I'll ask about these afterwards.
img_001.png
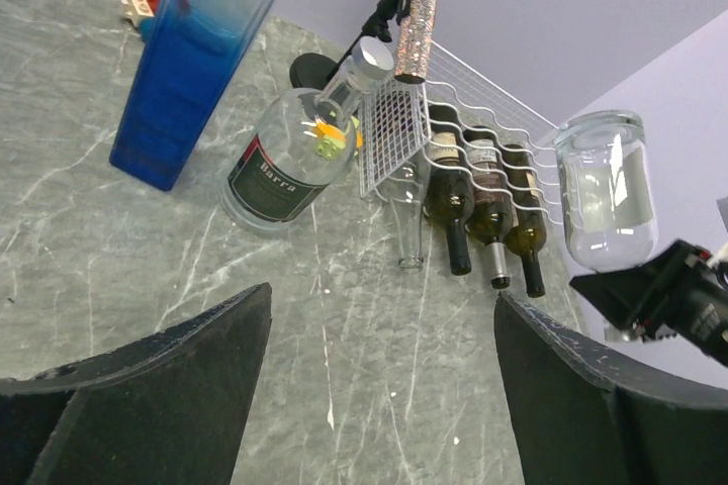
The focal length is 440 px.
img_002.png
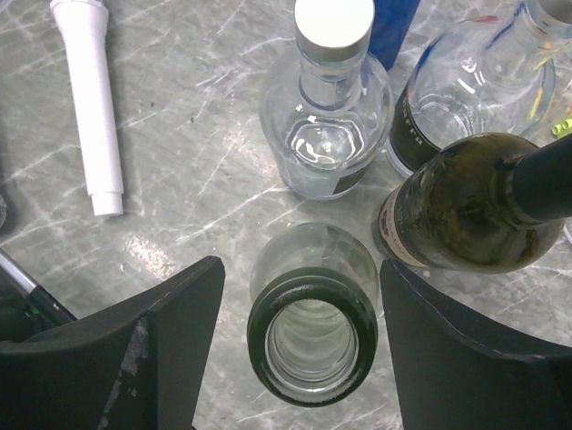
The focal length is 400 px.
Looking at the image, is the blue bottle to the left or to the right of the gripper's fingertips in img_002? right
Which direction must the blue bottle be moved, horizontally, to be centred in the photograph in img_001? right
